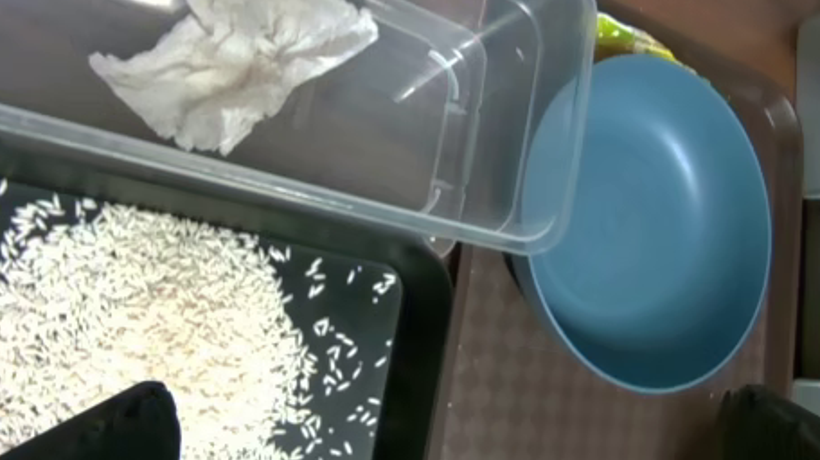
* **fingertip plane to the tissue:** 0.196 m
* **the tub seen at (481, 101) L/R of the fingertips:** Right
* **fingertip-nearest of the plate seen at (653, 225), the rice:** The rice
* **alignment offset from the gripper's centerline to the tissue:** Left 0.098 m, up 0.022 m
